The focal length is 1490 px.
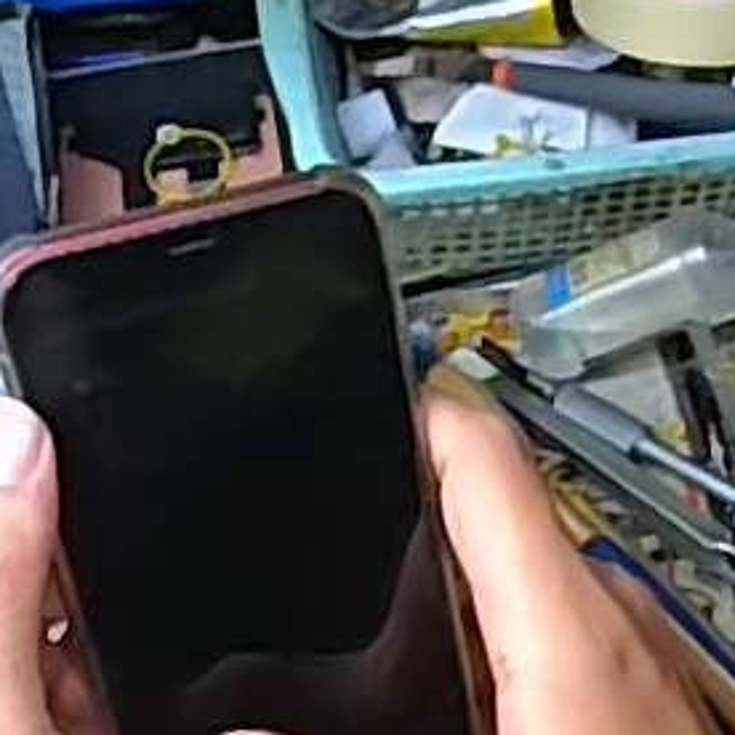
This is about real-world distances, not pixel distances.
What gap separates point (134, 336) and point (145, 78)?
244 mm

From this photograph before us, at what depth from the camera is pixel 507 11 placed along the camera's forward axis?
50.2 cm

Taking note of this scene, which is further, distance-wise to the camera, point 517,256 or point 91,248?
point 517,256

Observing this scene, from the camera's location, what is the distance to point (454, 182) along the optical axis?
1.493ft

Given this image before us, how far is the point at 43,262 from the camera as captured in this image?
0.272 metres

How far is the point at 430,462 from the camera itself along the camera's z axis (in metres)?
0.305

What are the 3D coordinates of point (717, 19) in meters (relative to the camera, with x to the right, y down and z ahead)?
(0.110, -0.109, 0.463)

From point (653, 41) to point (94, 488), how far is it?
0.267 meters

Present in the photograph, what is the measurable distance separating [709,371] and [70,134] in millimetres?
224

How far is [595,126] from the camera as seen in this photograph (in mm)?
490

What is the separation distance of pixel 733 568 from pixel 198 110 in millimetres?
228

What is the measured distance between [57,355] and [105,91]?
249mm

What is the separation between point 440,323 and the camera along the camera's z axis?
0.500 metres

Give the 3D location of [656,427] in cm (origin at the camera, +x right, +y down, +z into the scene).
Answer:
(9.2, 1.9, 46.7)

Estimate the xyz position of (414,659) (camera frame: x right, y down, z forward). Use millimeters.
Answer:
(11, 68, 348)

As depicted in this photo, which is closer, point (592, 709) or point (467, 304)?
point (592, 709)

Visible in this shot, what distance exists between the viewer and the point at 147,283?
0.916ft

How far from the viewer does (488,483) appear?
299 millimetres

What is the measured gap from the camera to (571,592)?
0.956ft

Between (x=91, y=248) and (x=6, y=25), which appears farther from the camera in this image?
(x=6, y=25)

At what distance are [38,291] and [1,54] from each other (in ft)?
0.743
